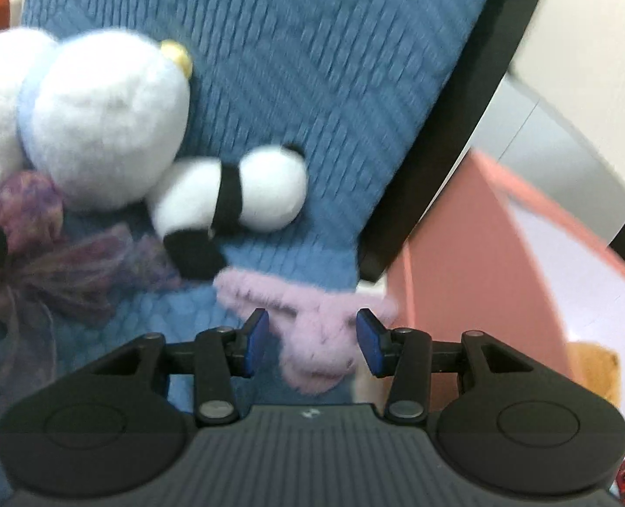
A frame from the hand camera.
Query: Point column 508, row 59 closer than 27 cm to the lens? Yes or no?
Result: yes
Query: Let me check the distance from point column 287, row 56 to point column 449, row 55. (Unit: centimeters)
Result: 8.6
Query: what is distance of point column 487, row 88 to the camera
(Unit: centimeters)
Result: 14.1
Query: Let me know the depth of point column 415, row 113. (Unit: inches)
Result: 6.3
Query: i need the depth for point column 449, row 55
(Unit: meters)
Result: 0.138
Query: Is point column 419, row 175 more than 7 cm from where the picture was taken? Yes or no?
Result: yes
